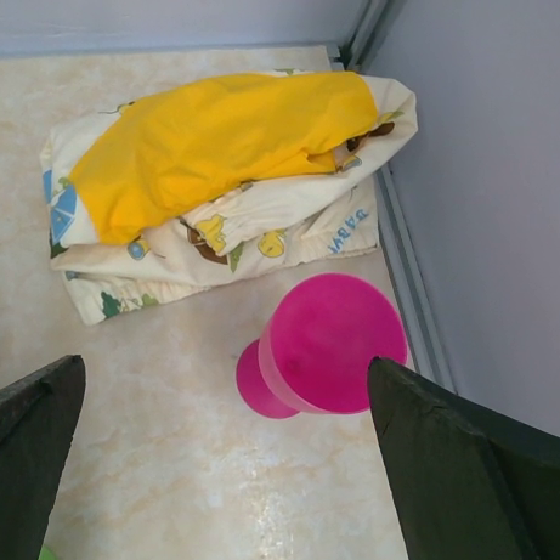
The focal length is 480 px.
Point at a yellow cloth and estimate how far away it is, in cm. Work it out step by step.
Location: (185, 145)
Edge pixels: (76, 191), (368, 90)
Size in the image = √((368 - 76)² + (191 - 90)²) = 309 px
True size ≈ 27.3 cm
Depth = focal length · true size / size in the image = 480 · 27.3 / 309 = 42.4 cm
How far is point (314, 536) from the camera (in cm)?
39.9
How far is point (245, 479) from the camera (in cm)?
40.4
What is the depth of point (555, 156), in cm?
34.6
